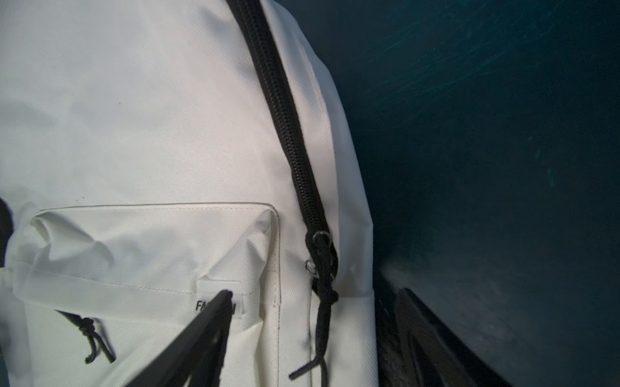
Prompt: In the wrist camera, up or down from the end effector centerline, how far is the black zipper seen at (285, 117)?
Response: Up by 0.069 m.

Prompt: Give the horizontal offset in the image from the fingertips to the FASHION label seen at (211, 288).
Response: Left by 0.072 m.

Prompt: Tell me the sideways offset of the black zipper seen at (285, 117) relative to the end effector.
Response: Left by 0.017 m.

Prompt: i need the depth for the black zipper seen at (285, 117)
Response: 0.107 m.

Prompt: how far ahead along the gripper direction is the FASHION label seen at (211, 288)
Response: 0.044 m.

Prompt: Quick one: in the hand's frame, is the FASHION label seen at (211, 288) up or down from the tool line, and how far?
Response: Down by 0.038 m.

